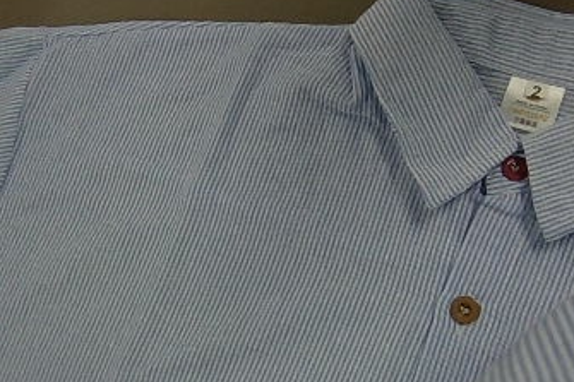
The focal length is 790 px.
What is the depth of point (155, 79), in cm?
43.1
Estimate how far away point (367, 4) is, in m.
0.410
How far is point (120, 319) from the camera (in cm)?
40.6
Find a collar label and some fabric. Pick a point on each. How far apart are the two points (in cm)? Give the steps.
Collar label: pixel (533, 101), depth ≈ 37.8 cm
Fabric: pixel (129, 276), depth ≈ 41.0 cm
Gap across the image ≈ 21.6 cm
Depth gap = 41.0 - 37.8 = 3.2 cm
Straight-line distance = √(gap across the image² + depth gap²) = √(21.6² + 3.2²) = 21.8 cm
